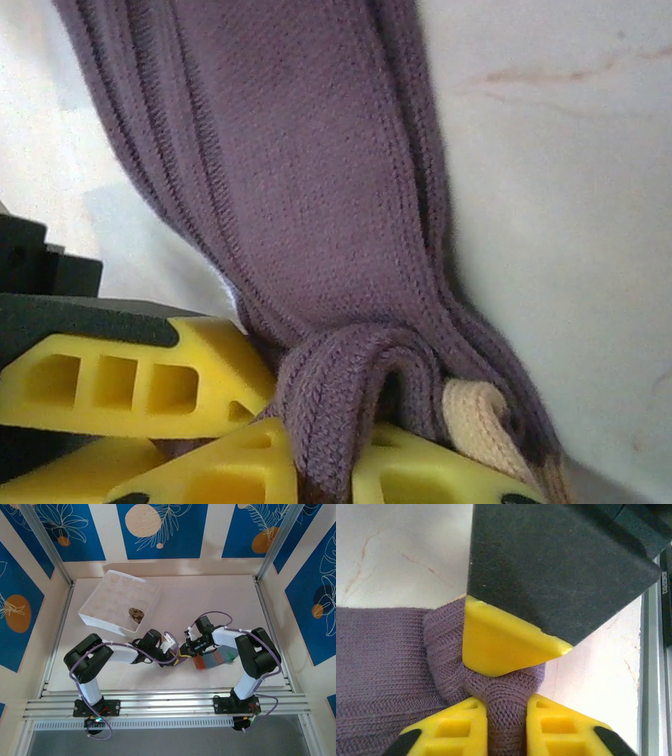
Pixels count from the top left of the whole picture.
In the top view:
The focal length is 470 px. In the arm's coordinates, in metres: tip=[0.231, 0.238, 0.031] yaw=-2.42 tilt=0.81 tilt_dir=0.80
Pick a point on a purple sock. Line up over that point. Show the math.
Purple sock: pixel (297, 141)
Spot straight below the gripper: (400, 383)
Gap right in the picture ~ -0.020 m
Gap up in the picture ~ 0.054 m
Picture right, in the arm's axes = (cos(yaw), sin(yaw)) = (cos(-2.42), sin(-2.42)) = (-0.751, -0.661)
Picture up, in the arm's axes = (-sin(yaw), cos(yaw)) = (0.661, -0.751)
Move = gap right * picture right + gap up * picture up = -0.020 * (-0.751, -0.661) + 0.054 * (0.661, -0.751) = (0.051, -0.027) m
Target = tip + move = (0.231, 0.238) + (0.051, -0.027) = (0.282, 0.211) m
Length of the move = sqrt(0.051**2 + (-0.027)**2) = 0.058 m
Already lined up (within 0.02 m)? 0.058 >= 0.02, so no
